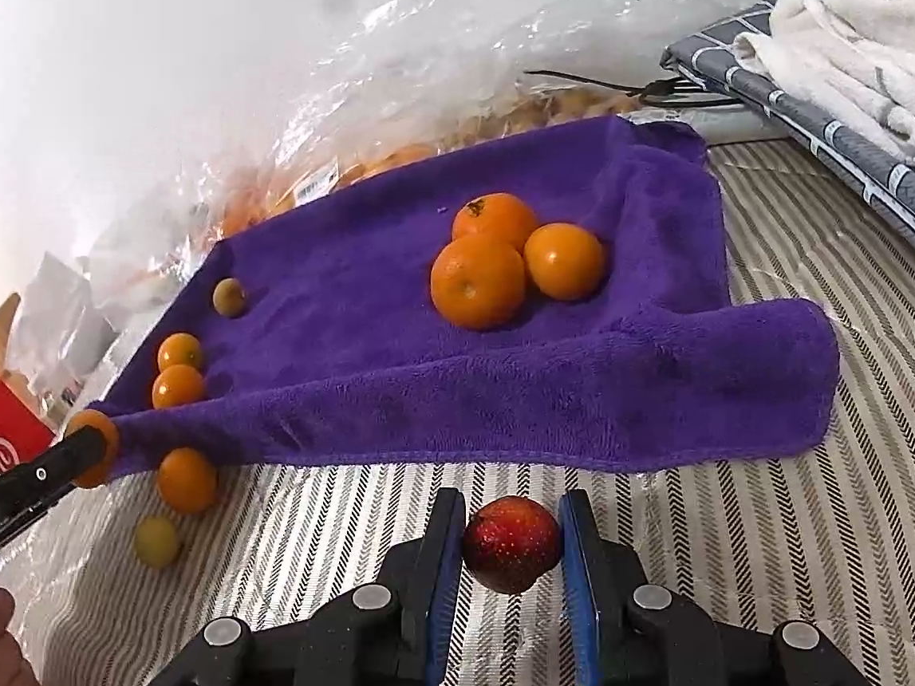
the small dark red fruit @ column 512, row 544 measured width (meters): 0.023
the small yellow fruit @ column 157, row 540 camera range (meters): 0.169
the striped bedcover depth estimate (meters): 0.102
